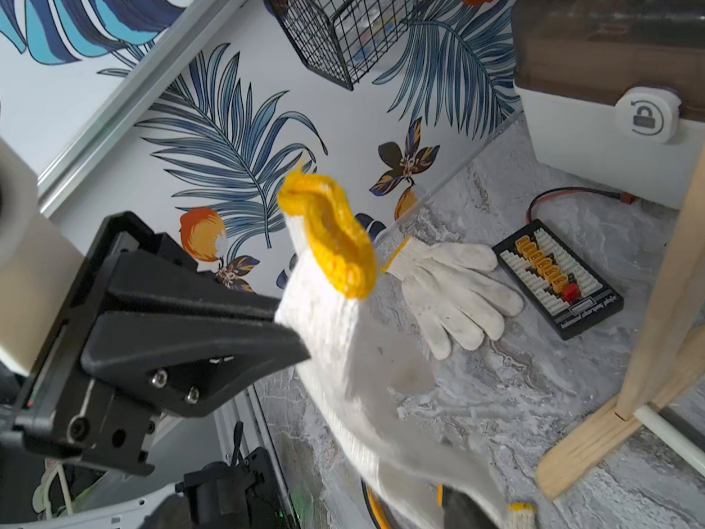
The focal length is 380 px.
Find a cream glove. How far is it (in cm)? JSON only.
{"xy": [445, 290], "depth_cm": 53.0}
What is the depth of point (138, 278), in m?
0.15
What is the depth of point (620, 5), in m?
0.33
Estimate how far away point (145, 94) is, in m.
0.41
